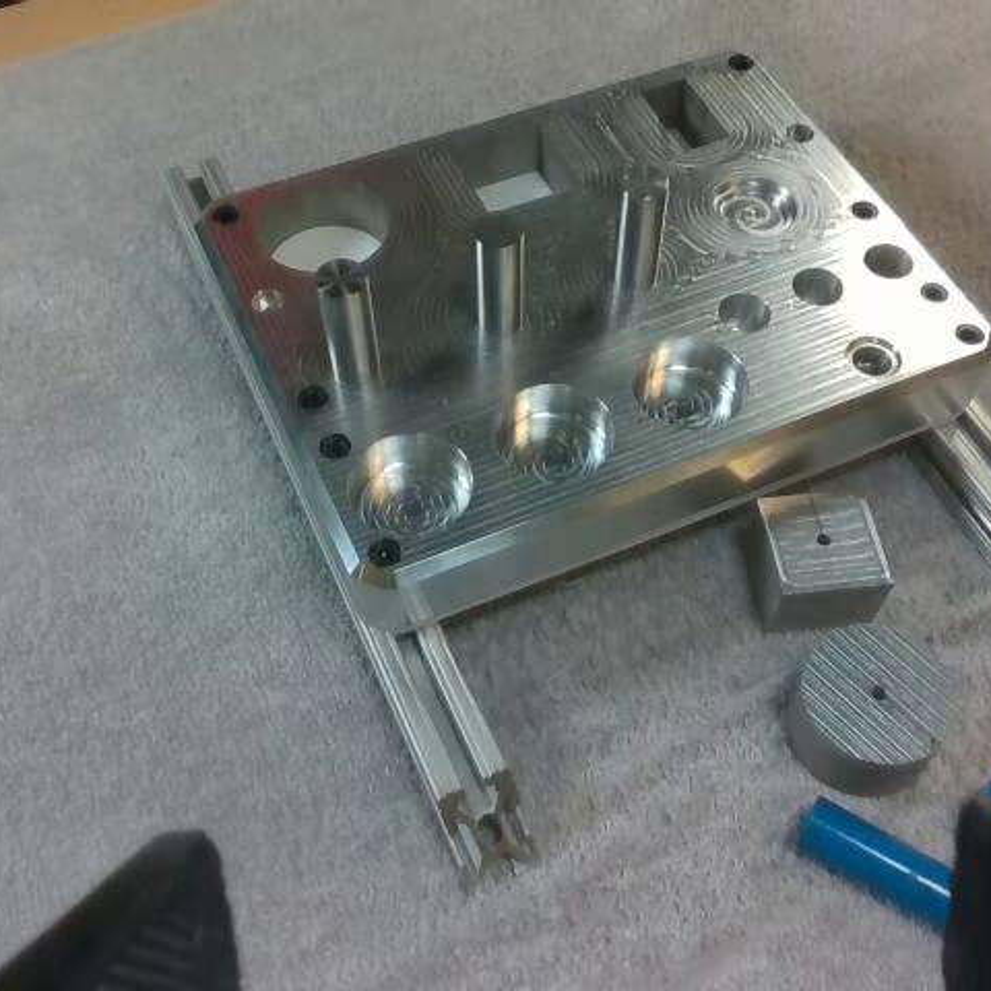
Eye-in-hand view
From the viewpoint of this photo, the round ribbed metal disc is 38.7 centimeters away.
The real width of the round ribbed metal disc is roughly 4.5 centimeters.
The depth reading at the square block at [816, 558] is 41.3 centimeters.
